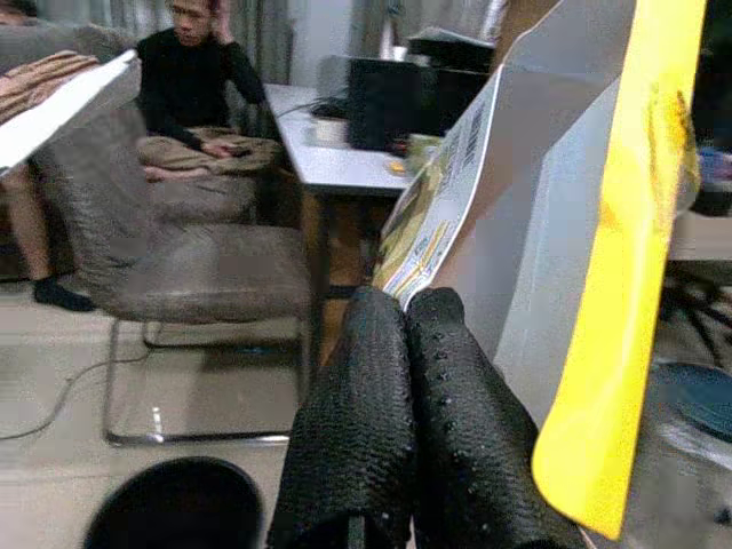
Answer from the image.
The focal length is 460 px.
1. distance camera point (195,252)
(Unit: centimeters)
107.4 cm
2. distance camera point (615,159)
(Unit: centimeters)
7.2 cm
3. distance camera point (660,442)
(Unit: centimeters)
89.2 cm
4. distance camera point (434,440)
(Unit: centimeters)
6.2 cm
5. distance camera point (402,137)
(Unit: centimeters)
102.6 cm
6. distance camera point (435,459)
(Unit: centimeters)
6.1 cm
